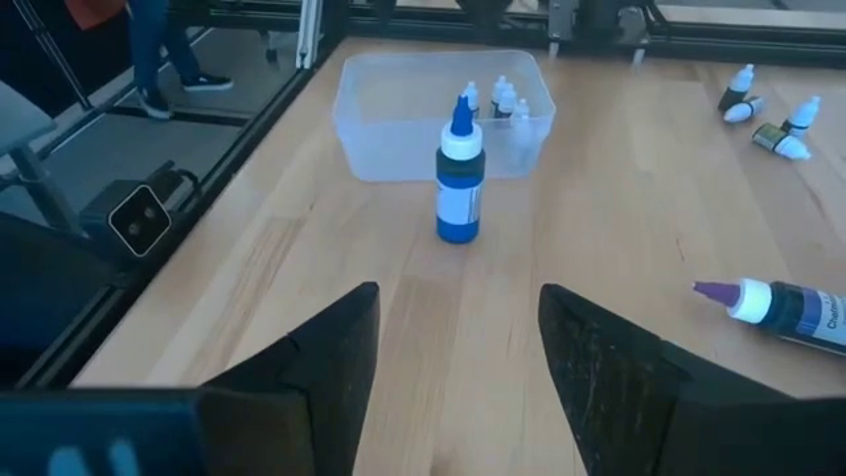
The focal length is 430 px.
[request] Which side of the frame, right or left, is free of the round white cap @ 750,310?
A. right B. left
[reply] B. left
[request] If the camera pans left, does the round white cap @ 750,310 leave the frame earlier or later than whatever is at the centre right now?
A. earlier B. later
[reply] A. earlier
